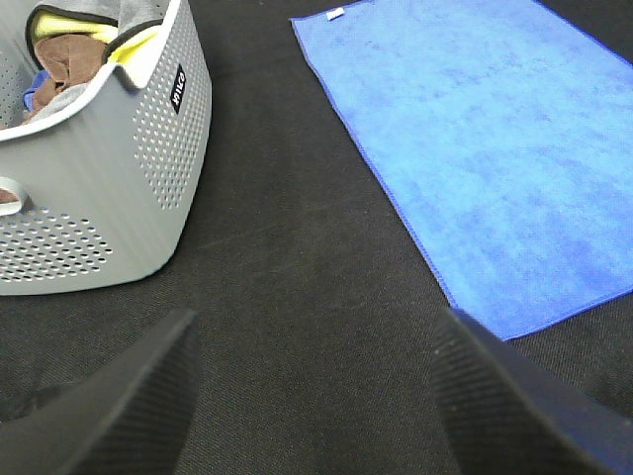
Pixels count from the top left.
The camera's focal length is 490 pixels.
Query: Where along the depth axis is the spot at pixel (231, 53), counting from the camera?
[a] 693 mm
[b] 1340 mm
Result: a
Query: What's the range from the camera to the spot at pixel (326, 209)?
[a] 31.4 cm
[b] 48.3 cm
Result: b
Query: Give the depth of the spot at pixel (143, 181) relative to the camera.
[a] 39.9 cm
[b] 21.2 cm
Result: a
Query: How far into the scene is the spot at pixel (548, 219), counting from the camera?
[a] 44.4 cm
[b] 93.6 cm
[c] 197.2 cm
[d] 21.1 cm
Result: a
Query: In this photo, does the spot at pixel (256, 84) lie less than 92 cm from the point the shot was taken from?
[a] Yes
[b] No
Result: a
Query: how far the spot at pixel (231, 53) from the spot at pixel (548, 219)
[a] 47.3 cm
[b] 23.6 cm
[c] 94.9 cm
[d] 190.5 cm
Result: a
